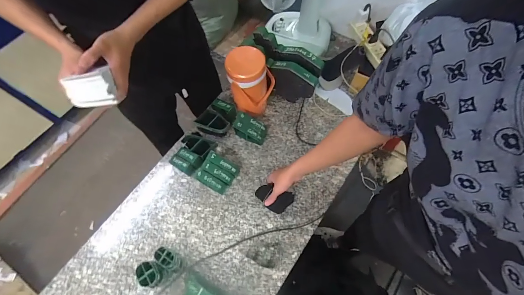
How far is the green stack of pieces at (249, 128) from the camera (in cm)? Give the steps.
Opposite edges: (234, 120), (265, 136)
Actual size ≈ 11.8 cm
Size in pixels = √((265 - 234)² + (136 - 120)²) = 35 px
Focal length ≈ 260 px
Distance = focal length · actual size / size in pixels = 260 · 11.8 / 35 = 87.7 cm
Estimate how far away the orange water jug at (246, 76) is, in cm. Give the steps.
Opposite edges: (241, 46), (261, 114)
Actual size ≈ 22.8 cm
Size in pixels = √((261 - 241)² + (114 - 46)²) = 71 px
Distance = focal length · actual size / size in pixels = 260 · 22.8 / 71 = 83.5 cm
